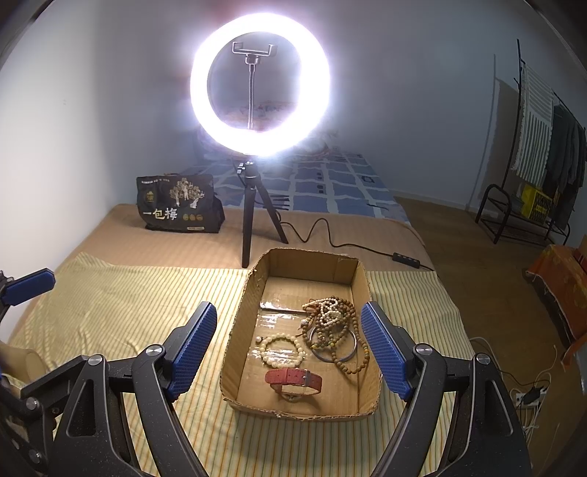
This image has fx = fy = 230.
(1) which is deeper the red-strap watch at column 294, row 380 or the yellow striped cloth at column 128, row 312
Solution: The yellow striped cloth
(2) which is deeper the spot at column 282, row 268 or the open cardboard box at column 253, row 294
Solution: The spot at column 282, row 268
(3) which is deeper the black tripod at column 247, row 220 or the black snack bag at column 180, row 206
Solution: The black snack bag
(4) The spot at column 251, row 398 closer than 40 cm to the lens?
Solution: Yes
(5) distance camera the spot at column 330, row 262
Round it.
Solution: 38 cm
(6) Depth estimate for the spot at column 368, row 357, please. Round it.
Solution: 25 cm
